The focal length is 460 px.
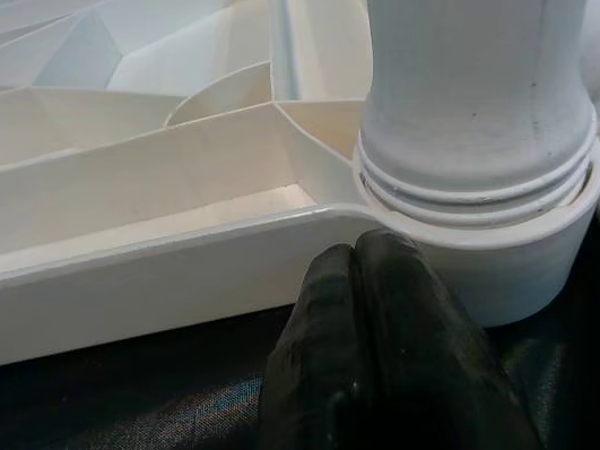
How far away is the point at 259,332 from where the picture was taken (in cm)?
11.5

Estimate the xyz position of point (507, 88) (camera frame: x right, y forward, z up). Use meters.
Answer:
(0.032, 0.068, 0.021)

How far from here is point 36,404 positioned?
11.9 cm

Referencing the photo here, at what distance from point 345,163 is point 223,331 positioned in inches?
2.07

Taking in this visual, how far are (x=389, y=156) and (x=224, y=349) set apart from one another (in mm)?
64

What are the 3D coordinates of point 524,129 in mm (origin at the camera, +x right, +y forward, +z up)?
(36, 71, 15)

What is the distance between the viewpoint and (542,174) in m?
0.073

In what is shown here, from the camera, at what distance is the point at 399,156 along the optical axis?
3.18 inches

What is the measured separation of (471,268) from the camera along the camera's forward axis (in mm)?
82

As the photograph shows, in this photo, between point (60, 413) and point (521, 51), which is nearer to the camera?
point (521, 51)

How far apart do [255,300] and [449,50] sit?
0.227 ft

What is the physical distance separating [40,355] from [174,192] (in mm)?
56

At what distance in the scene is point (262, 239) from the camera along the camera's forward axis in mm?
90

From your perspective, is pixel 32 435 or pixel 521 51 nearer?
pixel 521 51

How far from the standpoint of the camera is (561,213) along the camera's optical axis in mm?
77

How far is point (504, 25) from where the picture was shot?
0.061 m

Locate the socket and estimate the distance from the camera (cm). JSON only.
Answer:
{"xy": [523, 247], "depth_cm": 7.7}
